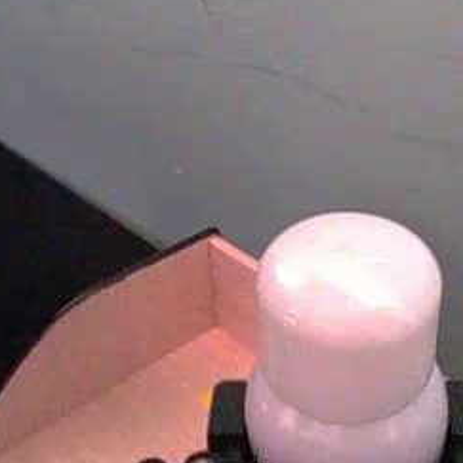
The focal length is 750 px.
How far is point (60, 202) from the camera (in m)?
0.650
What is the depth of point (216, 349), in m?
0.368
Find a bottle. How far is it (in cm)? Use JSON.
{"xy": [345, 387], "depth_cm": 12.7}
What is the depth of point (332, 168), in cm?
42.1
